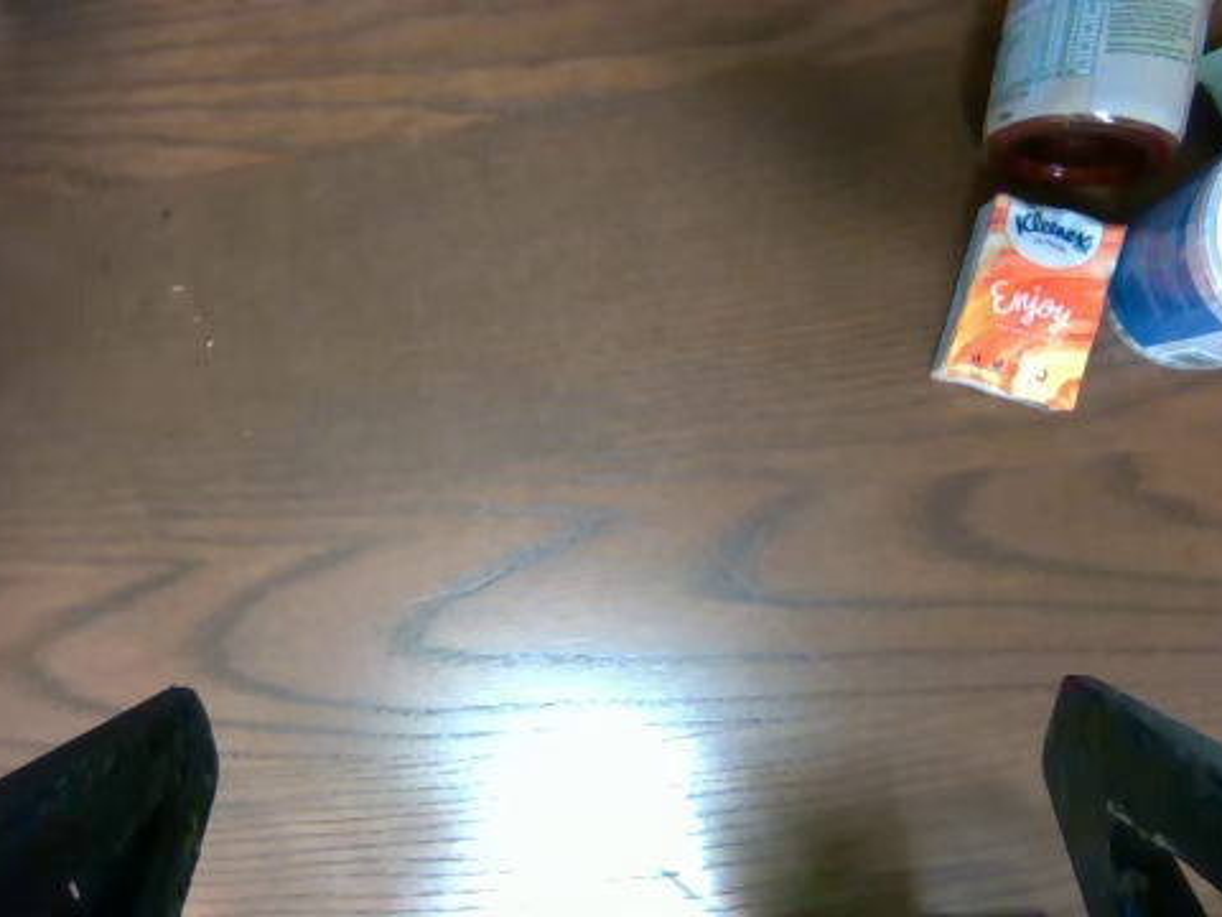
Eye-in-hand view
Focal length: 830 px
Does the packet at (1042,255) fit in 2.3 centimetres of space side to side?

No

